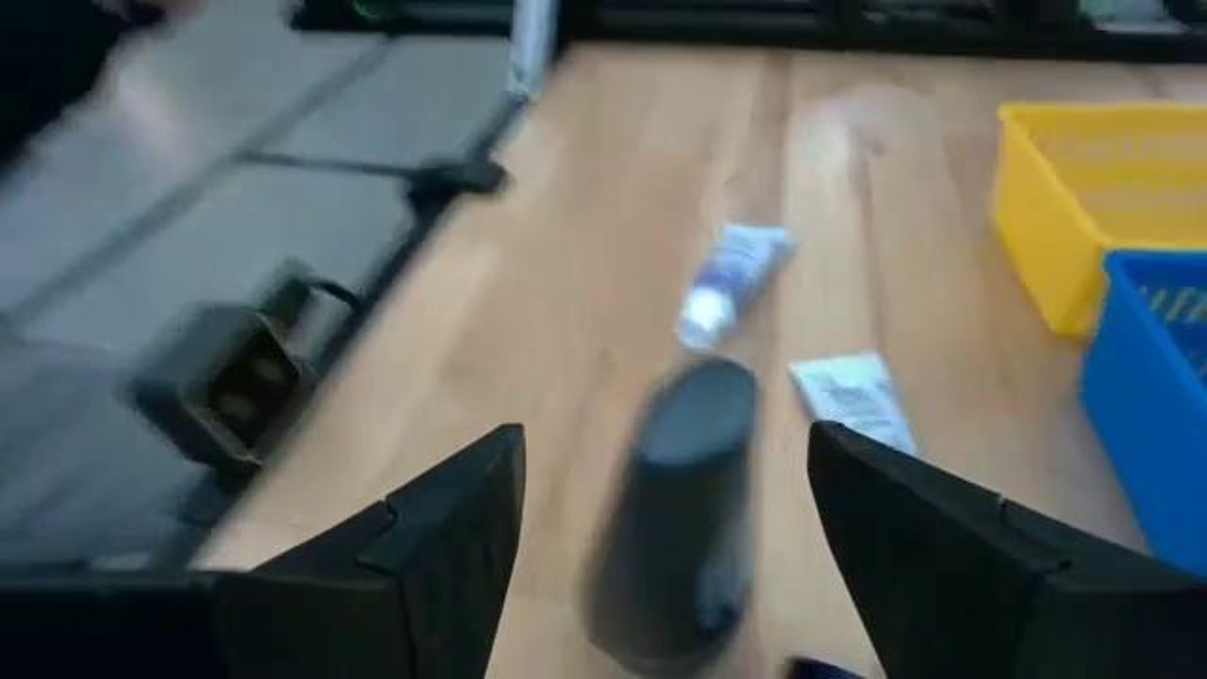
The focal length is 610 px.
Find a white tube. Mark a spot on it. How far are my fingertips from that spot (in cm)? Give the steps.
Where the fingertips would meet: pixel (665, 446), depth: about 10.9 cm
White tube: pixel (751, 248), depth: about 29.1 cm
Forward = object depth - fingertip depth = 29.1 - 10.9 = 18.2 cm
Right of the fingertips: about 5.9 cm
Down from the fingertips: about -6.3 cm
Total distance = sqrt(forward^2 + right^2 + down^2) = sqrt(18.2^2 + 5.9^2 + (-6.3)^2) = 20.1 cm
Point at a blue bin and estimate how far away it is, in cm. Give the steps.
Location: (1145, 359)
Opposite edges: (1143, 251), (1143, 529)
Apparent size = 529 - 251 = 278 px
True size: about 9.0 cm
Depth = focal length * true size / apparent size = 610 * 9.0 / 278 = 19.7 cm
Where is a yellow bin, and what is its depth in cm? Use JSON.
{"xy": [1100, 191], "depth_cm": 29.3}
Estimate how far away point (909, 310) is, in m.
0.27
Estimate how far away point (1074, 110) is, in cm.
28.2
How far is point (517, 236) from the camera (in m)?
0.32
